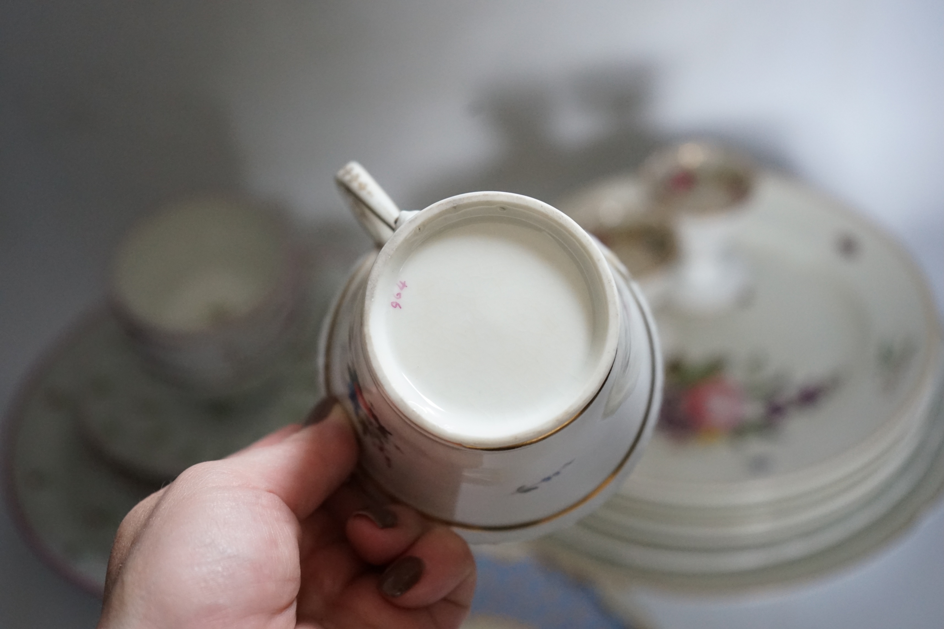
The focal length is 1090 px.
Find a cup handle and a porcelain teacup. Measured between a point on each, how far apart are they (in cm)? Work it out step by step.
Cup handle: at (368, 202), depth ≈ 25.6 cm
Porcelain teacup: at (490, 360), depth ≈ 23.8 cm
Gap across the image ≈ 4.6 cm
Depth gap = 25.6 − 23.8 = 1.8 cm
Distance = √(gap across the image² + depth gap²) = √(4.6² + 1.8²) = 4.9 cm
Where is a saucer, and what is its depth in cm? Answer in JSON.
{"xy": [171, 410], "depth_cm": 47.1}
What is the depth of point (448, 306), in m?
0.241
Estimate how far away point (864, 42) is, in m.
0.500
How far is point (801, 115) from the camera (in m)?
0.531
